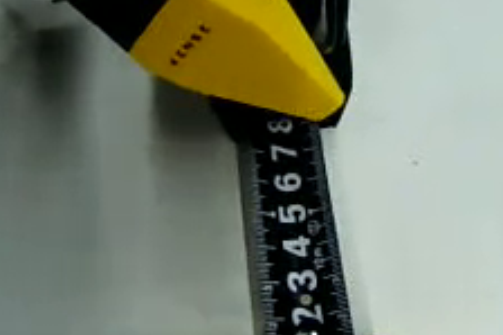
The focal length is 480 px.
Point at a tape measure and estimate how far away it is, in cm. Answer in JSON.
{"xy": [295, 259], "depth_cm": 12.5}
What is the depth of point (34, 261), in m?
0.139
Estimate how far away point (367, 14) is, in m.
0.185
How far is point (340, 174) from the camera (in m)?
0.152
